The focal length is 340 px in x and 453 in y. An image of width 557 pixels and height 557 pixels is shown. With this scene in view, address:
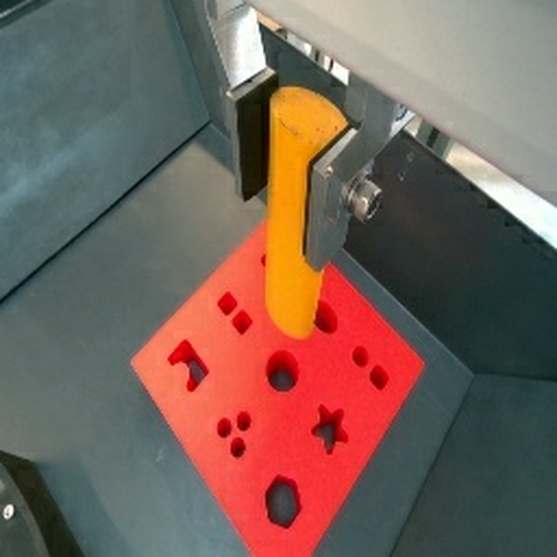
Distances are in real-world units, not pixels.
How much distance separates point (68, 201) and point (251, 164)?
42.5 centimetres

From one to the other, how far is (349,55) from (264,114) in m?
0.072

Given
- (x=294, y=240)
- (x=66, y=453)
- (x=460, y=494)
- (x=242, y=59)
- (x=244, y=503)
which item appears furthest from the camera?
(x=66, y=453)

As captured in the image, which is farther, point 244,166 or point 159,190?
point 159,190

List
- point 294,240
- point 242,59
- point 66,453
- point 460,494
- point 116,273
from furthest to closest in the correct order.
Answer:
point 116,273 → point 66,453 → point 460,494 → point 294,240 → point 242,59

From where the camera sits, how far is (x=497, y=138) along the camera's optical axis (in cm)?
6.0

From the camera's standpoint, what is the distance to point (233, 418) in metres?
0.346

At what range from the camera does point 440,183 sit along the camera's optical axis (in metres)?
0.363

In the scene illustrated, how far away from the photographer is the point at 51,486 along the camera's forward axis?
36.3 centimetres

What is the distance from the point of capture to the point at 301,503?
0.319m

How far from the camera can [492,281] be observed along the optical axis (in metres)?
0.362

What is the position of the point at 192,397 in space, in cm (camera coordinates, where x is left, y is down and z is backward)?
(8.3, 9.3, -35.3)

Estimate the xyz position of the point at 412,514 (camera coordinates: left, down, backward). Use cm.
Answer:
(-14.8, 18.7, -35.5)

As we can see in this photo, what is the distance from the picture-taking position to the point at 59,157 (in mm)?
463

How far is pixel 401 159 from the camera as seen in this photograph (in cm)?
38.4

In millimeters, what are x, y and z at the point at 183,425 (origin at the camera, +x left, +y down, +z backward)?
(89, 112, -342)

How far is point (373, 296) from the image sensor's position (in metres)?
0.459

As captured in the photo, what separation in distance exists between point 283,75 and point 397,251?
0.743 feet

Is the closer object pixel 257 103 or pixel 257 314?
pixel 257 103

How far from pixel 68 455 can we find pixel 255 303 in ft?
0.801

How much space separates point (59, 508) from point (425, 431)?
1.340ft

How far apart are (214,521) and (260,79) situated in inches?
13.30
